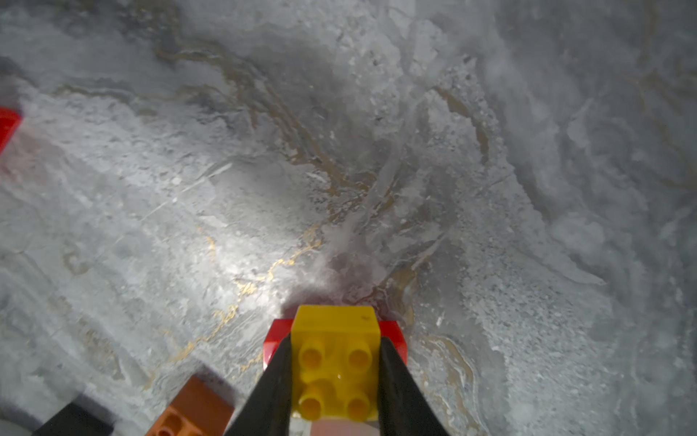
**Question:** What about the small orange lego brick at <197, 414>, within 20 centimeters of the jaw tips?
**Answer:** Yes.

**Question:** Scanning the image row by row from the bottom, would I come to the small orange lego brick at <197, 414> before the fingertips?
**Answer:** Yes.

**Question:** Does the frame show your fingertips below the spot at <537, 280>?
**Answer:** Yes.

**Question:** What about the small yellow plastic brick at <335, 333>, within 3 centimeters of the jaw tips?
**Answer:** Yes.

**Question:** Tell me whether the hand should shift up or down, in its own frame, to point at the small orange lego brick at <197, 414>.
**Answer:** Down.

